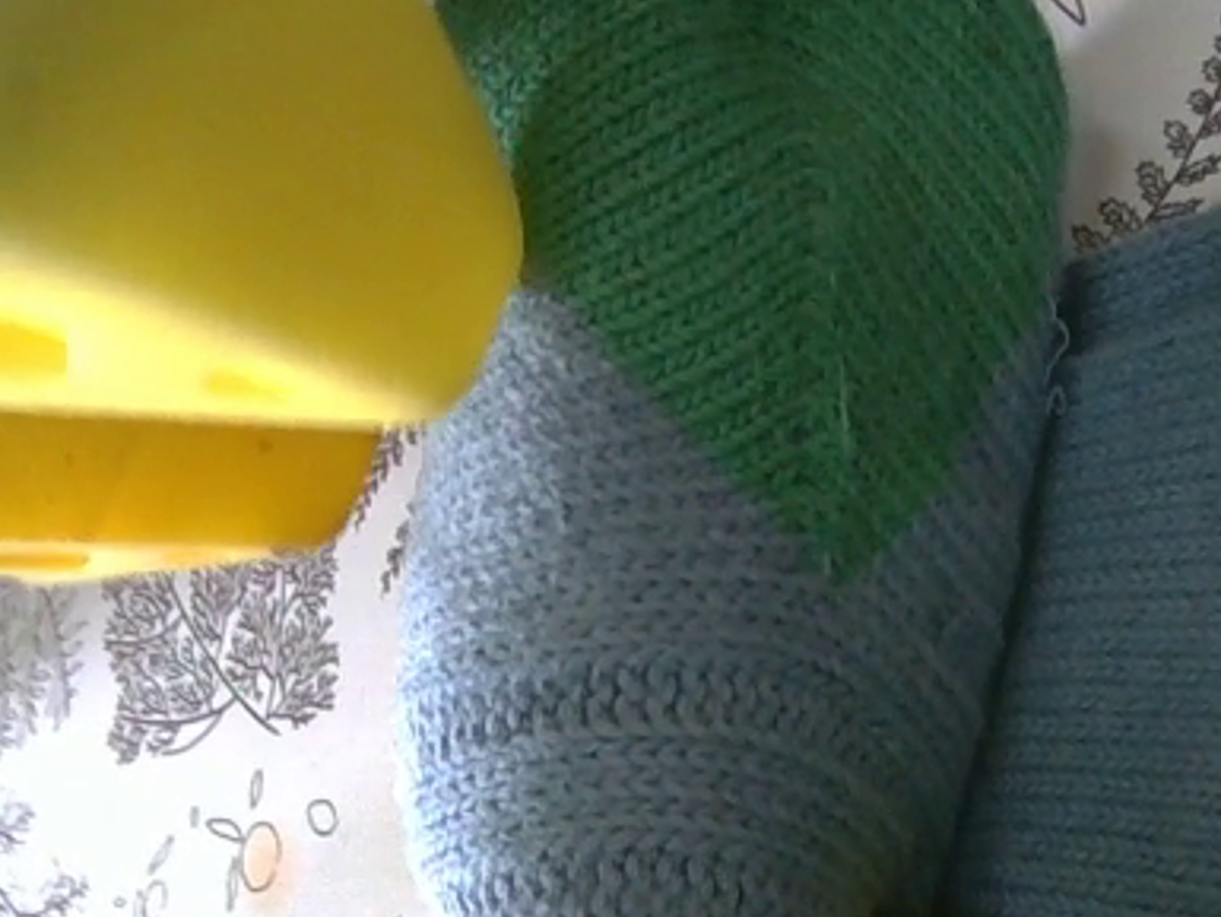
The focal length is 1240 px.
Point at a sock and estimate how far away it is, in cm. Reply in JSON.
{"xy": [724, 490], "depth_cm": 7.4}
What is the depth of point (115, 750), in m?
0.185
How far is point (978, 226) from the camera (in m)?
0.083
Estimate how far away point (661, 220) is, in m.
0.075
